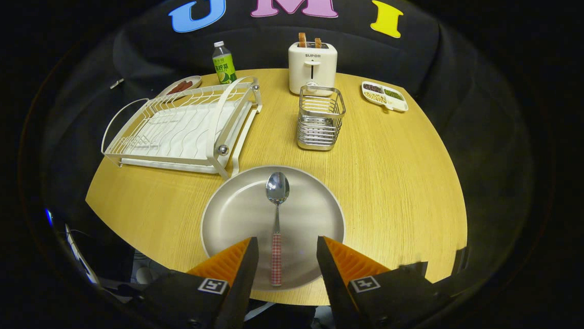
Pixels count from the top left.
Let me know the depth of the white toaster at (313, 66).
=> Roughly 33 cm
Let me know the depth of the white dish rack at (182, 127).
=> Roughly 35 cm
Let me know the depth of the point at (386, 241).
=> Roughly 20 cm
Let me know the depth of the green bottle at (223, 62).
=> Roughly 37 cm
Let me know the depth of the round wooden table at (398, 189).
=> Roughly 25 cm
Let me know the depth of the point at (158, 216).
=> Roughly 22 cm
Quick one: depth of the divided snack tray at (385, 96)?
=> Roughly 41 cm
Relative to the camera, is the point at (308, 219) nearer than the point at (299, 60)?
=> Yes
